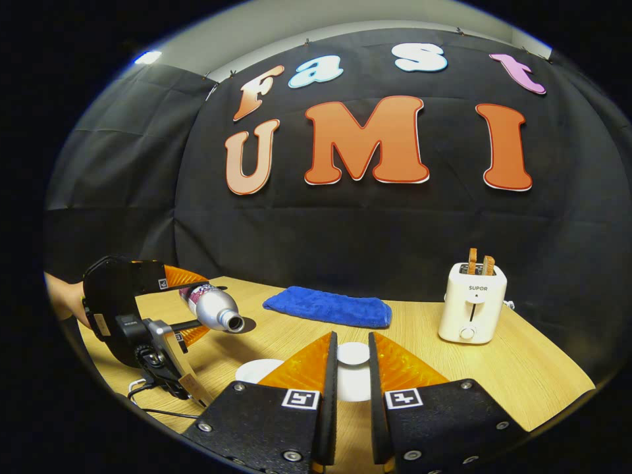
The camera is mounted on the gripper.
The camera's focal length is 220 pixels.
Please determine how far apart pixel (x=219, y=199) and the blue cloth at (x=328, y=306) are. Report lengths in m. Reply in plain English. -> Straight-line distance, pixel (x=219, y=199) to the blue cloth at (x=328, y=306): 0.687 m.
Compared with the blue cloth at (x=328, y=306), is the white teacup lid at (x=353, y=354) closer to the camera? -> yes
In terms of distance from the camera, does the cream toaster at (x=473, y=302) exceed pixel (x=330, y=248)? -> no
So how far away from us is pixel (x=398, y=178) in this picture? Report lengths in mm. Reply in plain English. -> The range from the camera to pixel (x=398, y=178) is 506 mm.
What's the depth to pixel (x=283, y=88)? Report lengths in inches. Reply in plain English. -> From the viewpoint of this photo, pixel (x=283, y=88) is 27.7 in away.
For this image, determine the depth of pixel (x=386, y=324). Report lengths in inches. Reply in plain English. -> The distance between the lens and pixel (x=386, y=324) is 16.7 in.
